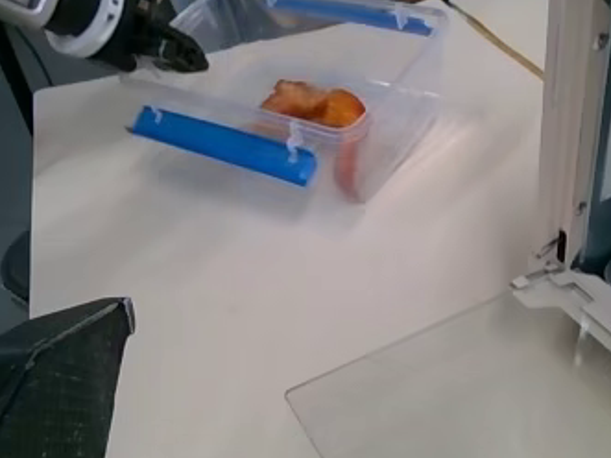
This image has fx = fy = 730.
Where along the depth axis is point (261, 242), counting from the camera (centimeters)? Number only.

45.4

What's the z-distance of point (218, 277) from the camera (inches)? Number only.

16.9

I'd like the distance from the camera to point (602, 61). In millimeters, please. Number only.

279

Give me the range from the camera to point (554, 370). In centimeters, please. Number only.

34.2

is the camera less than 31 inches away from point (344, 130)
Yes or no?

Yes.

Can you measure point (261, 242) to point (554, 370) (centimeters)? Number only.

19.4

